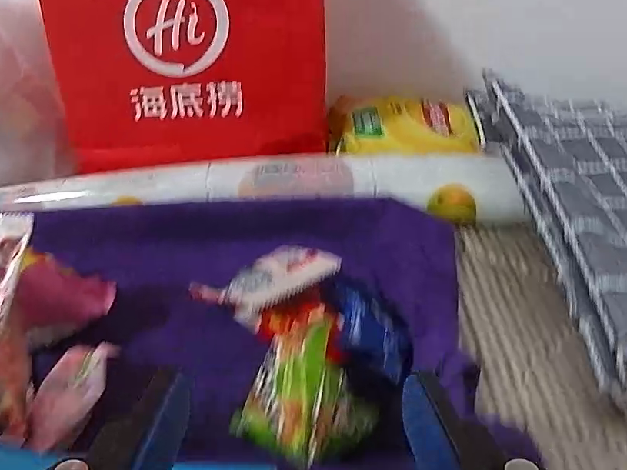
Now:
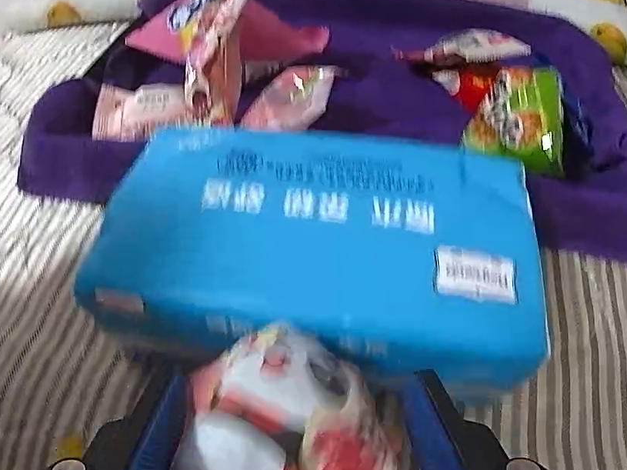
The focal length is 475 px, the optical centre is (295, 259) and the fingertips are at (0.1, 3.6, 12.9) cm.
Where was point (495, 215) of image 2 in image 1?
out of view
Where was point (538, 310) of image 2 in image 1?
out of view
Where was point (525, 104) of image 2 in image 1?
[289, 388]
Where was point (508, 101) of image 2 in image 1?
[275, 380]
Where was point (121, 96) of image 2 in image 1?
out of view
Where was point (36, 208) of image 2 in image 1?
out of view
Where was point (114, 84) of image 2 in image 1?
out of view
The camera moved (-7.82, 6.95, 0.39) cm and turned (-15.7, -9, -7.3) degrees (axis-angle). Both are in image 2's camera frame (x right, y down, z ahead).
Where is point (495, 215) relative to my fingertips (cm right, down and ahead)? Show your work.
Same point in image 1: out of view, so can't triangulate
Depth by eye ≈ 15.0 cm
Right of the camera ≈ 6.8 cm
Down from the camera ≈ -1.5 cm
From the fingertips = (right, down, depth) - fingertips = (6.8, -1.5, 15.0) - (0.1, 3.6, 12.9) = (6.7, -5.1, 2.1) cm
Between the fingers? no
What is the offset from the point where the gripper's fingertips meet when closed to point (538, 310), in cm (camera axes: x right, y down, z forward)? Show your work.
Same point in image 1: out of view, so can't triangulate
Depth by eye ≈ 13.0 cm
Right of the camera ≈ 7.4 cm
Down from the camera ≈ 1.5 cm
From the fingertips = (right, down, depth) - fingertips = (7.4, 1.5, 13.0) - (0.1, 3.6, 12.9) = (7.3, -2.1, 0.1) cm
Between the fingers? no
